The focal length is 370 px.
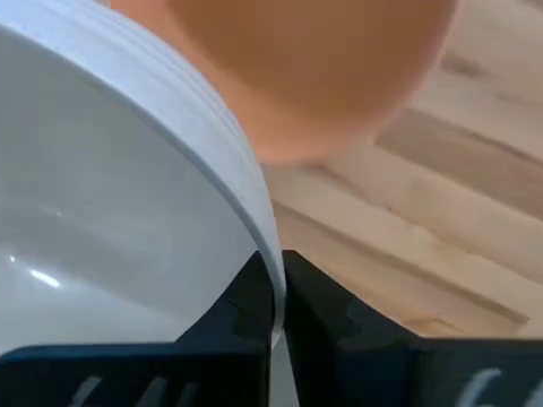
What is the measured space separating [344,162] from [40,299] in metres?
0.260

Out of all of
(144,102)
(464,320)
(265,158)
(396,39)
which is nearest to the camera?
(144,102)

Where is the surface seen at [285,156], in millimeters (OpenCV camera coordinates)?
(12, -43, 338)

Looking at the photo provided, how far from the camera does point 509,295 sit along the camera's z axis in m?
0.362

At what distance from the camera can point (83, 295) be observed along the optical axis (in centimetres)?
14.6

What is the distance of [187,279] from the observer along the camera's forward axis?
0.449 ft

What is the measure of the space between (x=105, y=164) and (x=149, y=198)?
0.064 feet

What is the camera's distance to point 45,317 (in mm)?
142

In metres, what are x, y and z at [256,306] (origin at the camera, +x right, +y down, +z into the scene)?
(-0.003, 0.020, 0.070)

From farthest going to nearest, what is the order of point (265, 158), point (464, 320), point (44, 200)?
point (464, 320) > point (265, 158) > point (44, 200)

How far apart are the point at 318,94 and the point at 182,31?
127 millimetres

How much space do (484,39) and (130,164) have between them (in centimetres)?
27.7

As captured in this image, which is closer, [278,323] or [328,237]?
[278,323]

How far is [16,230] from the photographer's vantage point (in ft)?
0.446

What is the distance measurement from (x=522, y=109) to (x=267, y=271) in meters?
0.295

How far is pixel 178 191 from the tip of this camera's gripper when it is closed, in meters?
0.044

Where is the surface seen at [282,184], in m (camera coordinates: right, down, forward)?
(0.010, -0.018, 0.353)

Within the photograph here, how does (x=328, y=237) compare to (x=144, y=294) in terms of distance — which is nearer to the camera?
(x=144, y=294)

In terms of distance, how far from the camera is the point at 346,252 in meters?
0.372

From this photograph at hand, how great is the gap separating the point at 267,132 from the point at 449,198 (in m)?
0.170

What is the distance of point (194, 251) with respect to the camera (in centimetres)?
13.2

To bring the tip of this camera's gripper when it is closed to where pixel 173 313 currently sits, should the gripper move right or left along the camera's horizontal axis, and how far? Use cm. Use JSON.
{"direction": "left", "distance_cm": 4.1}

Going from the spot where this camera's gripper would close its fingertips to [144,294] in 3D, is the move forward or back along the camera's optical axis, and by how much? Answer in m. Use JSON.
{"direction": "forward", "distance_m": 0.035}

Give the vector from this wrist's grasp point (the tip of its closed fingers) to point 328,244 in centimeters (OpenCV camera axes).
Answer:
(5.4, 2.3, 26.2)

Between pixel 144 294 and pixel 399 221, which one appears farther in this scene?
pixel 399 221

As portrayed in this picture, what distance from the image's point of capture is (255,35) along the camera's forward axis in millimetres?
300

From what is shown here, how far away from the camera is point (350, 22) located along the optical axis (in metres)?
0.286
